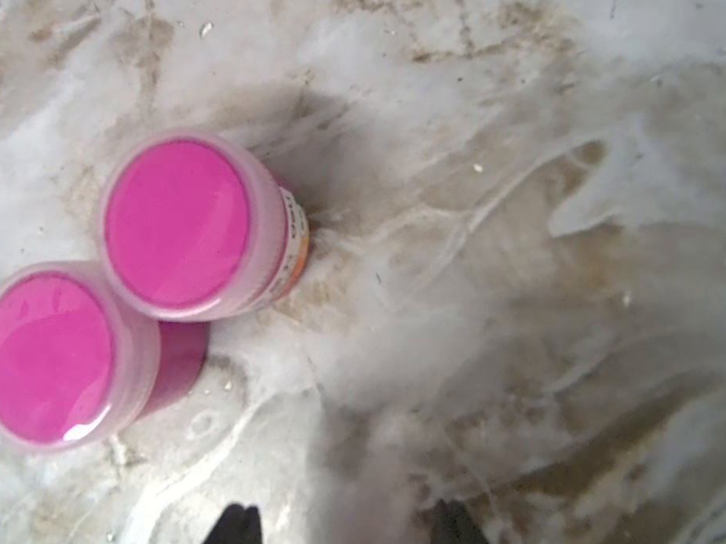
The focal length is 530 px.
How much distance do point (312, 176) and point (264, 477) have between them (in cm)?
6.7

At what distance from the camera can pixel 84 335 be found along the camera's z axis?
96 mm

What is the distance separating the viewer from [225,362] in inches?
5.03

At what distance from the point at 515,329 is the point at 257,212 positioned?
0.061m

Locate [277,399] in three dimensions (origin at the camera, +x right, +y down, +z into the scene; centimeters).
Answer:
(-2.0, 2.7, 12.6)

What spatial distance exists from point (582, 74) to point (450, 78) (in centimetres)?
2.9

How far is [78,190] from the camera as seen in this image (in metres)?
0.136

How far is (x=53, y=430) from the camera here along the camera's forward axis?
9.7 cm

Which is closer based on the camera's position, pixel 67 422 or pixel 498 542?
pixel 67 422

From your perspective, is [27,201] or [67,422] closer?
[67,422]

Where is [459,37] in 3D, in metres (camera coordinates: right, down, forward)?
(0.023, -0.052, 0.121)

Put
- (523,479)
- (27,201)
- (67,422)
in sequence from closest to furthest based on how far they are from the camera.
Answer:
1. (67,422)
2. (523,479)
3. (27,201)

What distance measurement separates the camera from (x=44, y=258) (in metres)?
0.137

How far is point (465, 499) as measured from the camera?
11.9 cm

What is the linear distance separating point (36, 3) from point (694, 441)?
7.49 inches

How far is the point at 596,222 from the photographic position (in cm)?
11.6

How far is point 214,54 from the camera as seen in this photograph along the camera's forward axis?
131 millimetres

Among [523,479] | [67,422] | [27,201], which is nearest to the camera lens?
[67,422]

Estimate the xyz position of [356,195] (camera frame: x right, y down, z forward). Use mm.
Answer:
(-2, -17, 124)

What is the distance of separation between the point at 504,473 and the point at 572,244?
0.048 metres

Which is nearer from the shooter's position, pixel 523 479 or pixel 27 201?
pixel 523 479

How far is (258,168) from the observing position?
0.324 ft

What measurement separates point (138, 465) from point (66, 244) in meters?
0.056
